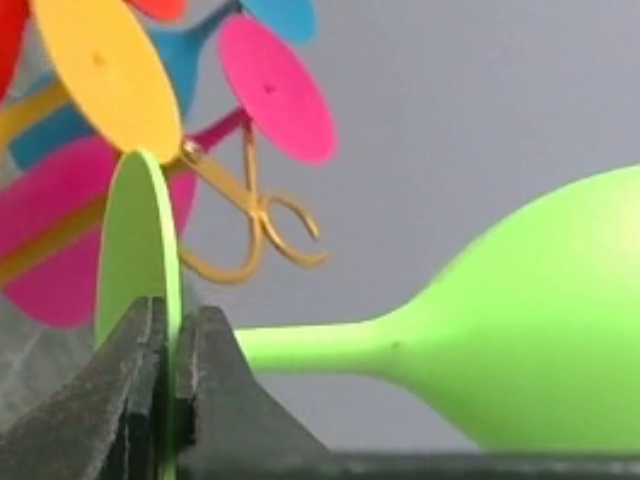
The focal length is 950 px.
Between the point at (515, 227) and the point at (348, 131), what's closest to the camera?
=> the point at (515, 227)
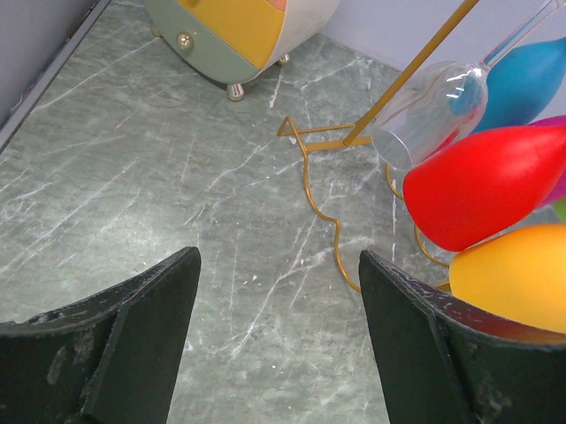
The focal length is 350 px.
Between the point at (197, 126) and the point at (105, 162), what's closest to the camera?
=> the point at (105, 162)
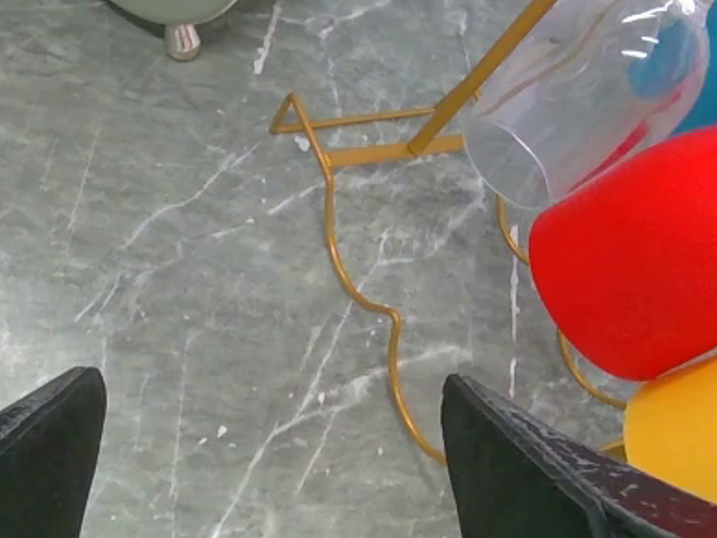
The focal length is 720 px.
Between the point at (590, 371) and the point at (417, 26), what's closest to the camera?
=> the point at (590, 371)
